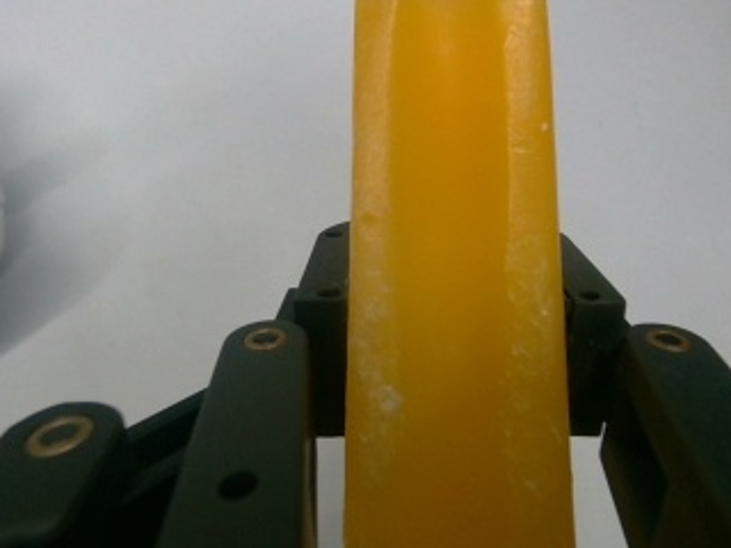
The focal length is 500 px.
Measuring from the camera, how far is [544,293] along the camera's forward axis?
0.073m

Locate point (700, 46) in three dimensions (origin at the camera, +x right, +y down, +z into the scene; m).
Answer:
(0.187, -0.128, 0.261)

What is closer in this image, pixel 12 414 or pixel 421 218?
pixel 421 218

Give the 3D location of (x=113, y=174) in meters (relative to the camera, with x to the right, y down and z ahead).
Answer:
(-0.109, -0.043, 0.224)

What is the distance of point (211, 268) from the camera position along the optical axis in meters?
0.213

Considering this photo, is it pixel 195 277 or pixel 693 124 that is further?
pixel 693 124

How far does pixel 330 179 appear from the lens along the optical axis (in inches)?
8.96

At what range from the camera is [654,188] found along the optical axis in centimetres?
23.3

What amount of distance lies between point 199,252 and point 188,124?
0.208 feet

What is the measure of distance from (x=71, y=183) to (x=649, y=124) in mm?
276

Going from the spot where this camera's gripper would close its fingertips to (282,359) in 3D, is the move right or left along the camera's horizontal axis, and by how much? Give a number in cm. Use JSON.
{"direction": "left", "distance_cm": 2.6}

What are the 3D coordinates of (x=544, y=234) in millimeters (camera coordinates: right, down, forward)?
(28, -6, 74)

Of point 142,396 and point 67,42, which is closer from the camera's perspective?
point 142,396

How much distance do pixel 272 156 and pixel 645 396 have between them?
19.7cm

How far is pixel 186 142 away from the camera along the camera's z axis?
0.231m

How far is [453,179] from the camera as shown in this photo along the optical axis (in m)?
0.076

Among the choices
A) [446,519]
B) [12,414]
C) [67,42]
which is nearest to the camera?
[446,519]

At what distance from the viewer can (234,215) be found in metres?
0.220

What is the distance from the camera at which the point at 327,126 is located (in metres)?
0.237

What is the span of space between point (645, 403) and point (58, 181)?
0.782 feet

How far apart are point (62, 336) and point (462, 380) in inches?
7.34

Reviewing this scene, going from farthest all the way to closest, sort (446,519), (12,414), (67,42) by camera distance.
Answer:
(67,42)
(12,414)
(446,519)

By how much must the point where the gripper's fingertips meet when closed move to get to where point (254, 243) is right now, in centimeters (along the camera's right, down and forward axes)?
(-6.1, -0.9, 11.0)

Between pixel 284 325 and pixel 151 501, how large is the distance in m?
0.030

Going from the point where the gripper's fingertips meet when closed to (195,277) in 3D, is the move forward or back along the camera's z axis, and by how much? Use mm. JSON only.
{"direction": "forward", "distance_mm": 104}

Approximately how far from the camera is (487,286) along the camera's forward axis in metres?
0.073

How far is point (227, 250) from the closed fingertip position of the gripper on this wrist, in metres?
0.130
